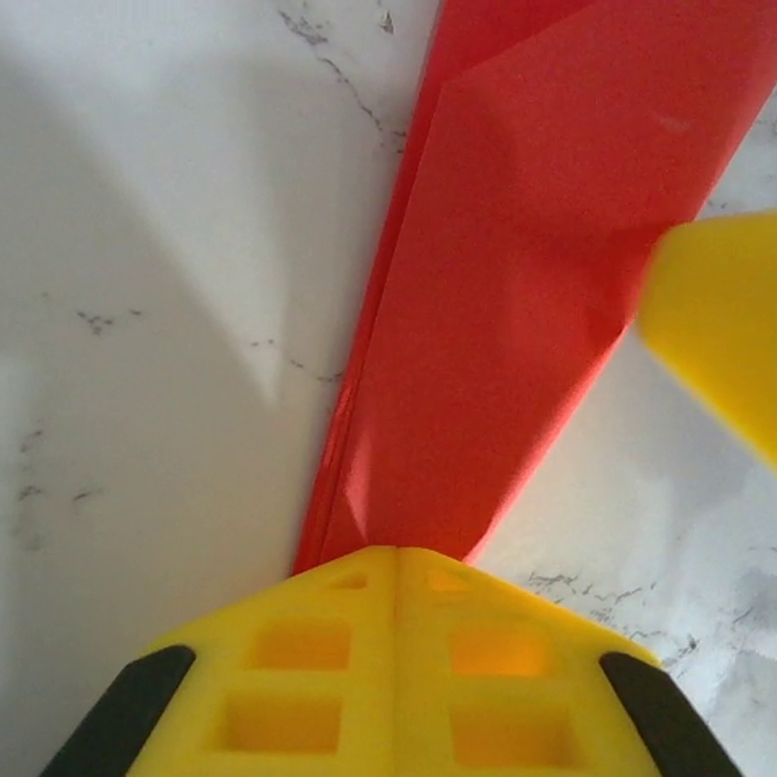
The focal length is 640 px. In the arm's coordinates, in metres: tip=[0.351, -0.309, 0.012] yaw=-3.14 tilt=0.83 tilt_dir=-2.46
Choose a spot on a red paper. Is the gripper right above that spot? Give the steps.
Red paper: pixel (577, 130)
Going straight down, the gripper lands at: (388, 580)
Gap right in the image ≈ 0.030 m
Gap up in the image ≈ 0.072 m
Image right, in the arm's axes = (cos(yaw), sin(yaw)) = (cos(-3.14), sin(-3.14)) = (-1.000, -0.002)
Image up, in the arm's axes = (-sin(yaw), cos(yaw)) = (0.002, -1.000)
Move = gap right * image right + gap up * image up = 0.030 * (-1.000, -0.002) + 0.072 * (0.002, -1.000) = (-0.030, -0.072) m
Target = tip + move = (0.351, -0.309) + (-0.030, -0.072) = (0.321, -0.381) m
Distance to move = sqrt((-0.030)^2 + (-0.072)^2) = 0.078 m
Lined up (within 0.02 m)? 0.078 >= 0.02, so no
